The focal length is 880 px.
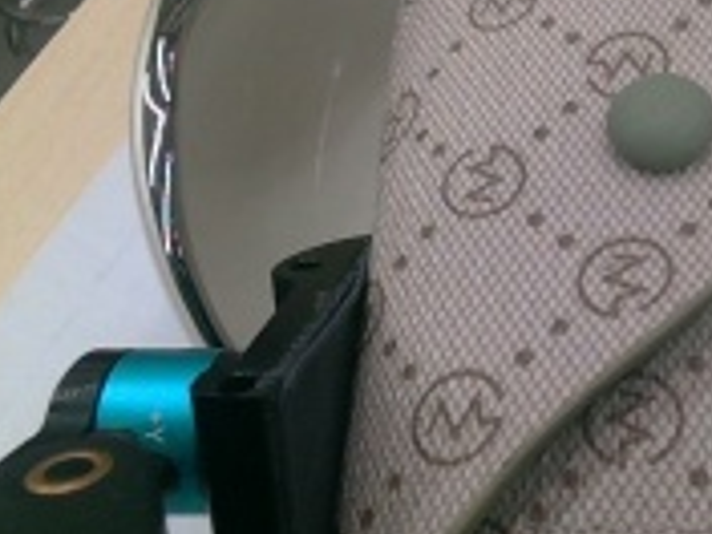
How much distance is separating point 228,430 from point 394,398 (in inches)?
0.51

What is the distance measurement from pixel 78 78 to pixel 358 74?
0.702ft

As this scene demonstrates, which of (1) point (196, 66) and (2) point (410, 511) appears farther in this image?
(1) point (196, 66)

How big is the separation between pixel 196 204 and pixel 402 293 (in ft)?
0.183

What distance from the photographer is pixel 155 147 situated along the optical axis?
0.125 metres

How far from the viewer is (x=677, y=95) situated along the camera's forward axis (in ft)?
0.237

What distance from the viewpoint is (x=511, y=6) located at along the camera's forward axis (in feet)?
0.285

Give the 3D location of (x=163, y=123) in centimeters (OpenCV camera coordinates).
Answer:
(-2.4, -1.9, 12.6)

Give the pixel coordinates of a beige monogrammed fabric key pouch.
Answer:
[625,293]

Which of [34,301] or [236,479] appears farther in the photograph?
[34,301]

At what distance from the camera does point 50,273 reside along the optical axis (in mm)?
271

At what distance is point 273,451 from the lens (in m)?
0.068

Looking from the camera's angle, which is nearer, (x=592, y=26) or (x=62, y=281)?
(x=592, y=26)

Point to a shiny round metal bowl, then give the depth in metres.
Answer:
[208,188], 0.128 metres

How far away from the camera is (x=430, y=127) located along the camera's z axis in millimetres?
84

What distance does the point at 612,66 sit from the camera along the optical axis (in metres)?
0.079

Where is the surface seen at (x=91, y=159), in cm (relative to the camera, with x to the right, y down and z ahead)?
(-8.1, -3.4, 30.5)

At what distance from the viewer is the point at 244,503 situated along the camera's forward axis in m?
0.070
